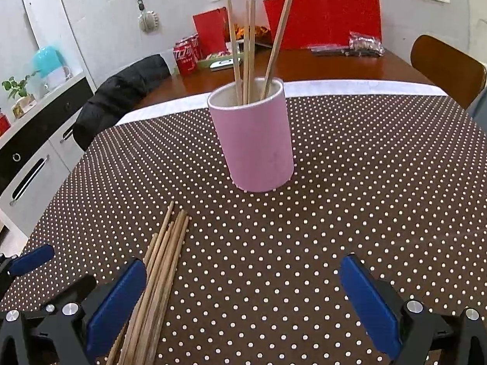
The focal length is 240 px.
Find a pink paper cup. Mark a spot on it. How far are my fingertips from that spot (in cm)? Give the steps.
Where the fingertips would meet: at (245, 256), depth ≈ 12.9 cm
Pink paper cup: at (253, 133), depth ≈ 22.7 cm
Ahead = object depth - fingertip depth = 22.7 - 12.9 = 9.8 cm
Right of the fingertips ≈ 0.9 cm
Down from the fingertips ≈ -9.1 cm
Straight-line distance = √(ahead² + right² + down²) = √(9.8² + 0.9² + (-9.1)²) = 13.4 cm
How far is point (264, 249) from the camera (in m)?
0.226
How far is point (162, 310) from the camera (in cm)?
19.6
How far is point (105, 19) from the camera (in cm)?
85.1
